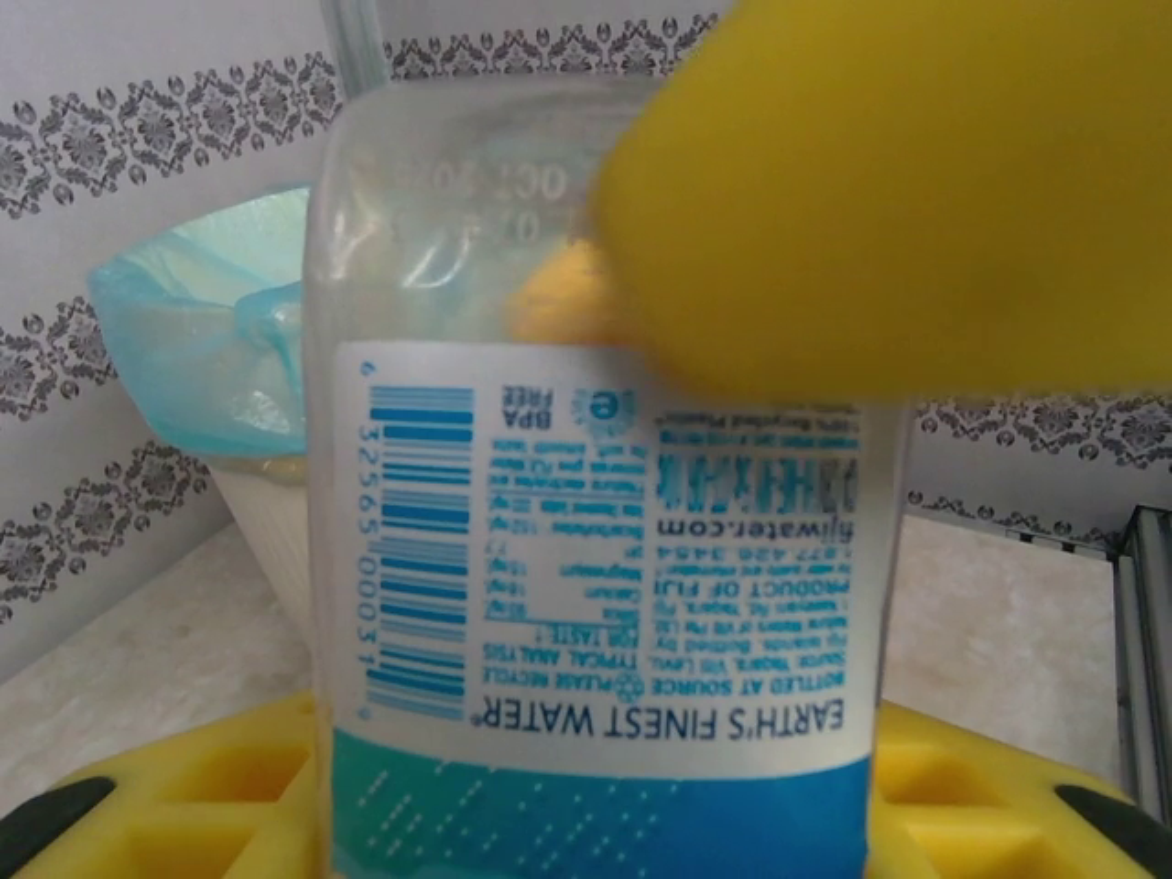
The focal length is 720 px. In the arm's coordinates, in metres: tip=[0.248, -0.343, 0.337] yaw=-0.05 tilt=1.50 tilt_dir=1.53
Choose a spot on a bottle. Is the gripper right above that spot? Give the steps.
Bottle: pixel (599, 586)
Where the gripper would land: (579, 708)
Gap right in the picture ≈ 0.005 m
Gap up in the picture ≈ -0.028 m, after correcting for the viewing angle (in raw pixels, the point is above the landing spot)
Picture right, in the arm's axes = (cos(yaw), sin(yaw)) = (cos(-0.05), sin(-0.05)) = (0.999, -0.050)
Picture up, in the arm's axes = (-sin(yaw), cos(yaw)) = (0.050, 0.999)
Move = gap right × picture right + gap up × picture up = 0.005 × (0.999, -0.050) + (-0.028) × (0.050, 0.999) = (0.004, -0.028) m
New position = tip + move = (0.248, -0.343) + (0.004, -0.028) = (0.252, -0.371) m
Distance to move = √(0.004² + (-0.028)²) = 0.028 m
Lined up (within 0.02 m)? 0.028 ≥ 0.02, so no
